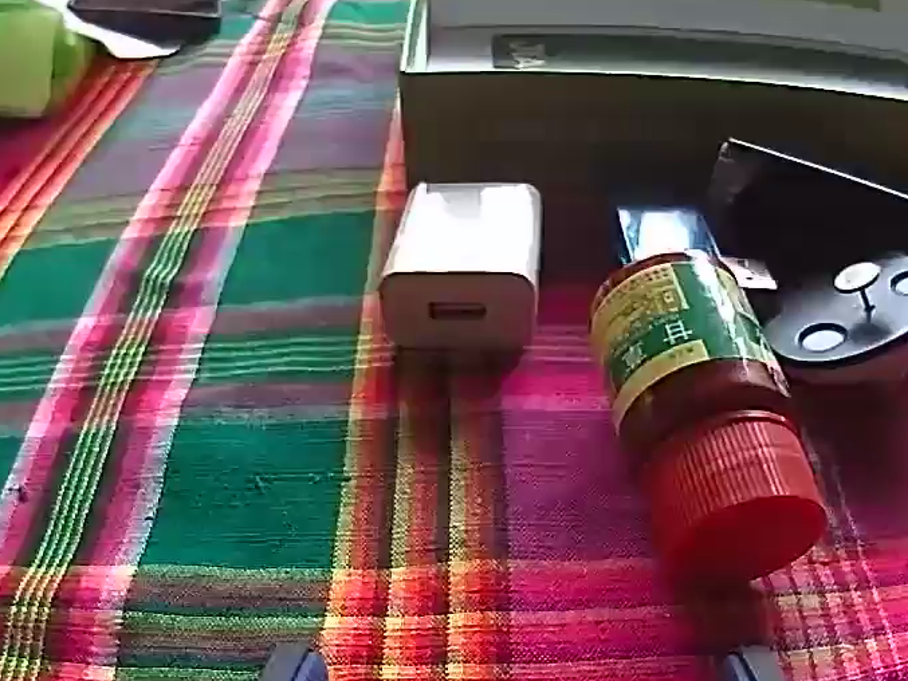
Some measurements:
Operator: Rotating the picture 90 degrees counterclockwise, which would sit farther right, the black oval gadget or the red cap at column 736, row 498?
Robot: the red cap
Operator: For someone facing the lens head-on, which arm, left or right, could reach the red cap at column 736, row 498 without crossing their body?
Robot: left
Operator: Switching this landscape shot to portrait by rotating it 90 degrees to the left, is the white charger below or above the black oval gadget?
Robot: below
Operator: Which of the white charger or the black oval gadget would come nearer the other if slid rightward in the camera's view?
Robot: the white charger
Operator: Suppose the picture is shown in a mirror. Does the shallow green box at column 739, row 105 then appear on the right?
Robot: no
